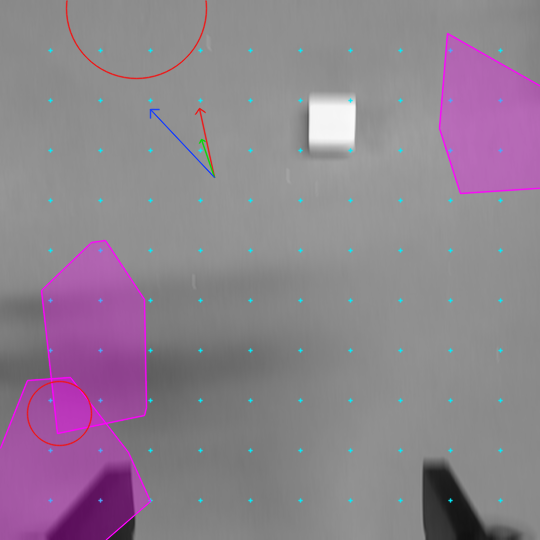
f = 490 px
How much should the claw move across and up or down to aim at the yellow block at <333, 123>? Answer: right 3.9 cm, then up 20.0 cm
